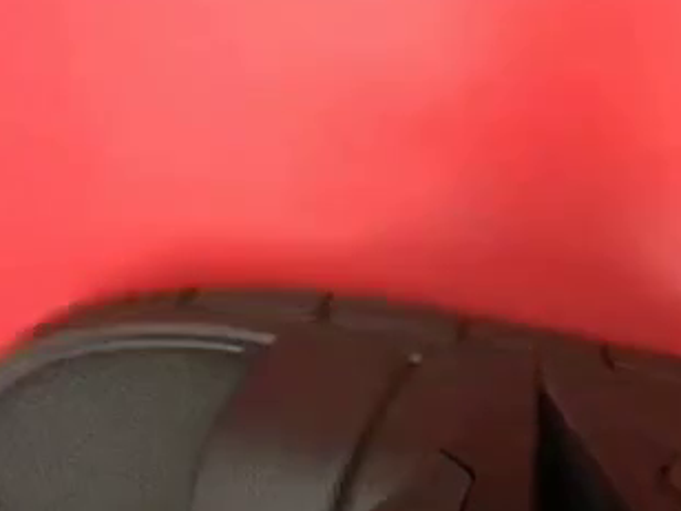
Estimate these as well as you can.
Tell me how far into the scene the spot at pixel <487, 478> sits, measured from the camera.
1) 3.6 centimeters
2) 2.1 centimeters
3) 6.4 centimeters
3) 6.4 centimeters
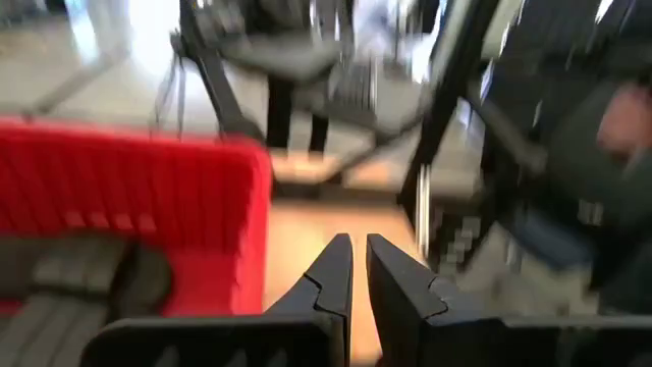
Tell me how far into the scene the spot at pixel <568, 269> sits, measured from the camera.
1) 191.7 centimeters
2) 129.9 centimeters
2) 129.9 centimeters
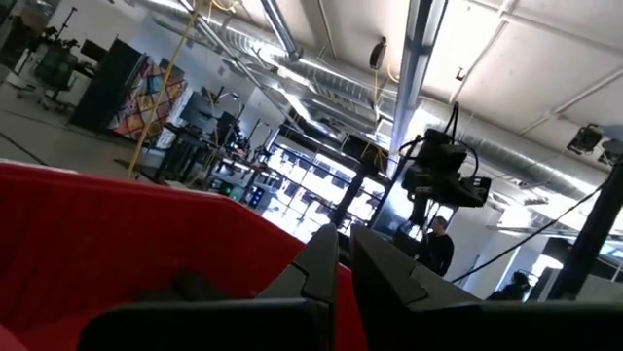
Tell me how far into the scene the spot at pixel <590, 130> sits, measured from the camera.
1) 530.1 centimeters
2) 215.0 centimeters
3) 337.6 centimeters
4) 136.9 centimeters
3) 337.6 centimeters
